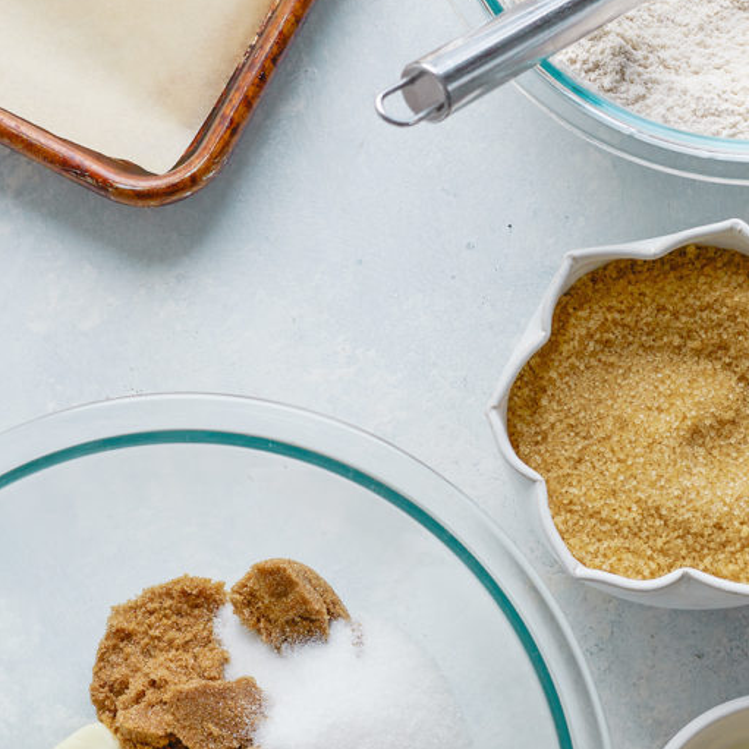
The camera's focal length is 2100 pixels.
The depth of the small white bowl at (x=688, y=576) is 62 centimeters.
